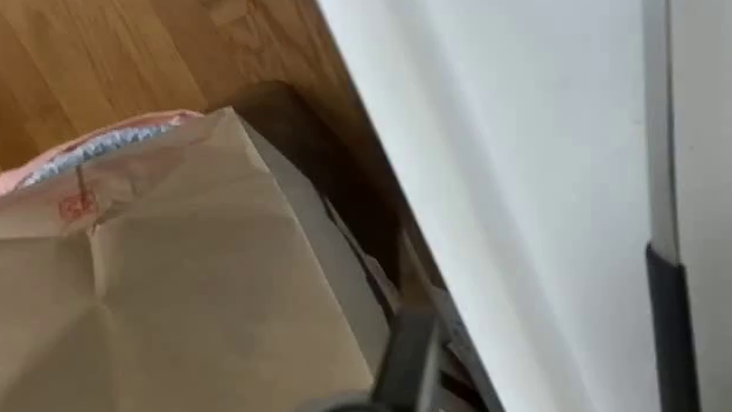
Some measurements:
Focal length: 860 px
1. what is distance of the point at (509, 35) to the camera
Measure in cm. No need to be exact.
It's roughly 19 cm from the lens.
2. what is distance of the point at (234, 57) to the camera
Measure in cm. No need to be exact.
It's roughly 121 cm from the lens.
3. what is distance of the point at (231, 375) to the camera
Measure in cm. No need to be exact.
It's roughly 42 cm from the lens.
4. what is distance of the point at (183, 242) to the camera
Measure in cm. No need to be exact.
It's roughly 51 cm from the lens.
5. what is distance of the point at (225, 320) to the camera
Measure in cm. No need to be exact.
It's roughly 45 cm from the lens.
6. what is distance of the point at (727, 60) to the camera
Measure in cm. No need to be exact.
It's roughly 19 cm from the lens.
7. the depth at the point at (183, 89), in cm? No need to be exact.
It's roughly 123 cm from the lens.
